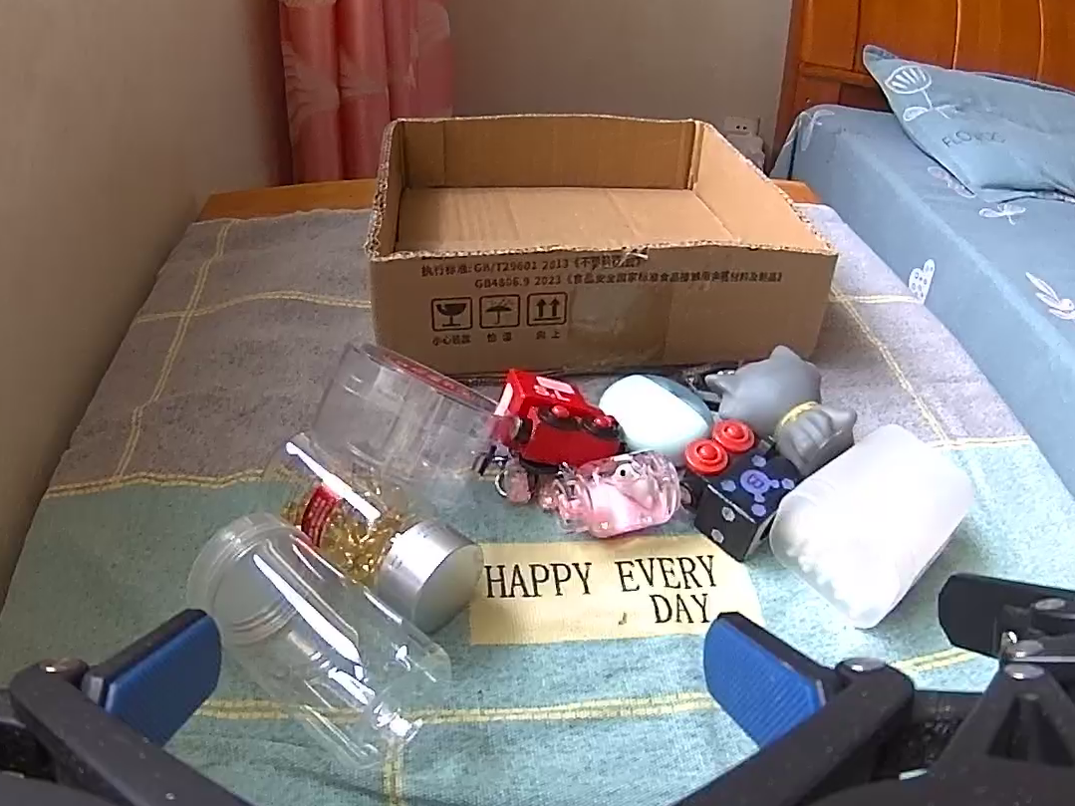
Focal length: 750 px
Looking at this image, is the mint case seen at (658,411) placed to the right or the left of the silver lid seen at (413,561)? right
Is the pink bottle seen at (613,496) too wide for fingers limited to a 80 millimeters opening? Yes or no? no
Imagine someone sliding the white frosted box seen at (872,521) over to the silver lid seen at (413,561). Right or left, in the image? left
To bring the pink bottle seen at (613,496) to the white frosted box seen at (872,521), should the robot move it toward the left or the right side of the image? right
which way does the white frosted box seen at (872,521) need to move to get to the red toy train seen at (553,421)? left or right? left
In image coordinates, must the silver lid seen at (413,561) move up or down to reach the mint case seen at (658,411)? up
